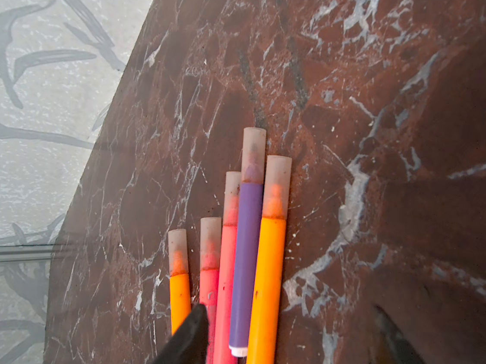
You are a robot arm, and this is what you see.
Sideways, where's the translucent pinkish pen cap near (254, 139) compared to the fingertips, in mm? left 17 mm
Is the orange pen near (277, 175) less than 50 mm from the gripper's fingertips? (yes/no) no
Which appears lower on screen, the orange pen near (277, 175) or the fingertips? the fingertips
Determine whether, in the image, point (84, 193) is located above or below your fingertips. above
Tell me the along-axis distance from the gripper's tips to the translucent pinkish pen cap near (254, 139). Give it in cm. 12.0 cm
